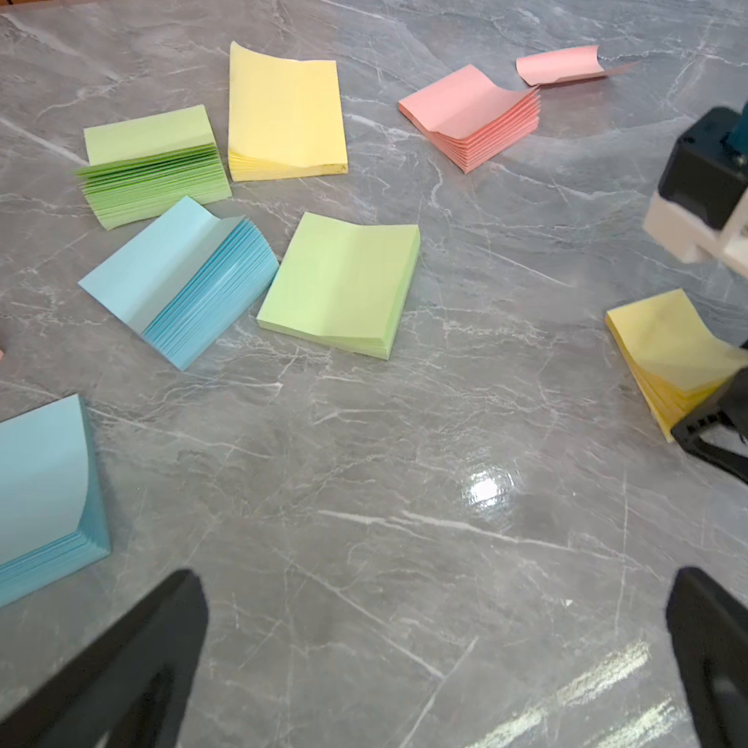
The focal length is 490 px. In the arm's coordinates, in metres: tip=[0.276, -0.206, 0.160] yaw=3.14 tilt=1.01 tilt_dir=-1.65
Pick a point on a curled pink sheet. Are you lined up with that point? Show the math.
Curled pink sheet: at (568, 64)
Where the gripper would land if it went straight down: (400, 616)
Offset right in the image ≈ 0.125 m
Offset up in the image ≈ 0.373 m
Image right, in the arm's axes = (cos(yaw), sin(yaw)) = (cos(3.14), sin(3.14)) = (-1.000, 0.002)
Image up, in the arm's axes = (-sin(yaw), cos(yaw)) = (-0.002, -1.000)
Move = offset right × image right + offset up × image up = 0.125 × (-1.000, 0.002) + 0.373 × (-0.002, -1.000) = (-0.126, -0.373) m
Goal = tip + move = (0.276, -0.206) + (-0.126, -0.373) = (0.150, -0.579) m
Distance to move = √((-0.126)² + (-0.373)²) = 0.394 m
Lined up (within 0.02 m)? 0.394 ≥ 0.02, so no
